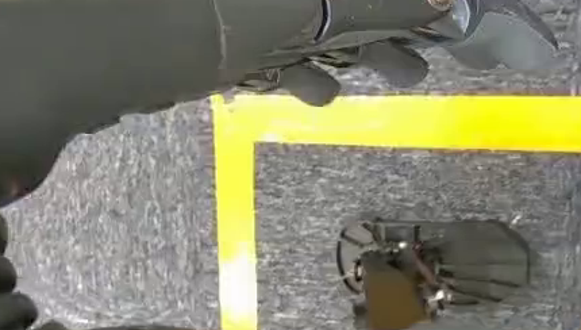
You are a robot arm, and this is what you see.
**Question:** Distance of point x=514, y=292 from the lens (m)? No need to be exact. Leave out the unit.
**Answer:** 0.62

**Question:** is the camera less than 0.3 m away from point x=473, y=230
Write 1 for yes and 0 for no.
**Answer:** 0

